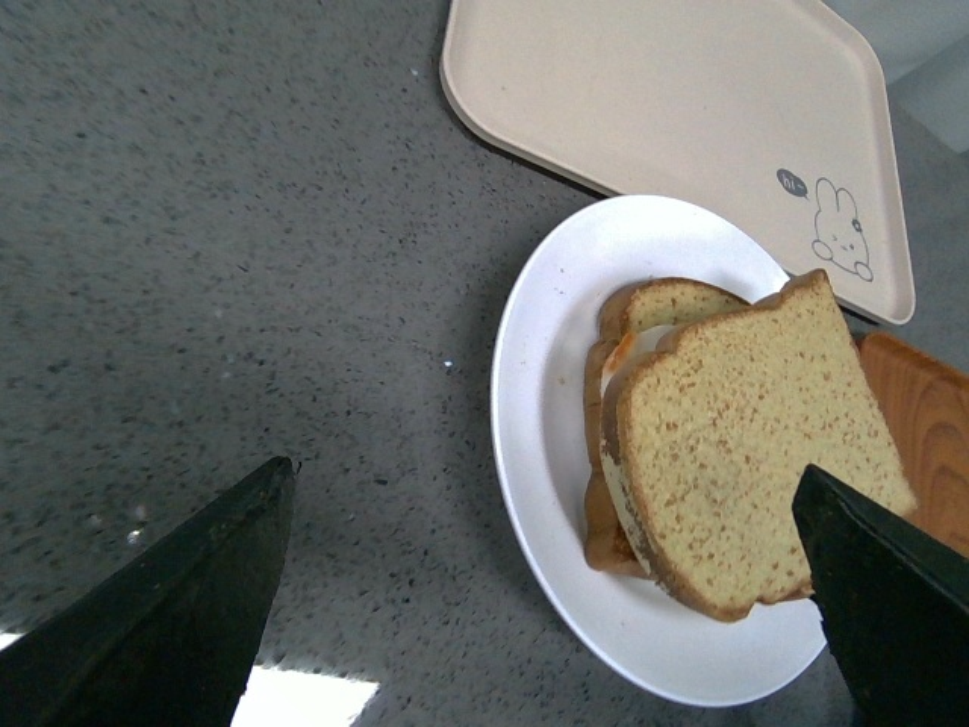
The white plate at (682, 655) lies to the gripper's right.
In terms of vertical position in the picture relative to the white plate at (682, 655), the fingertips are further up.
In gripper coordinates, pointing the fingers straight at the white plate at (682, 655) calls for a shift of 7 cm right and 15 cm down.
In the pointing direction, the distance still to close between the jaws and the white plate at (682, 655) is 7 cm.
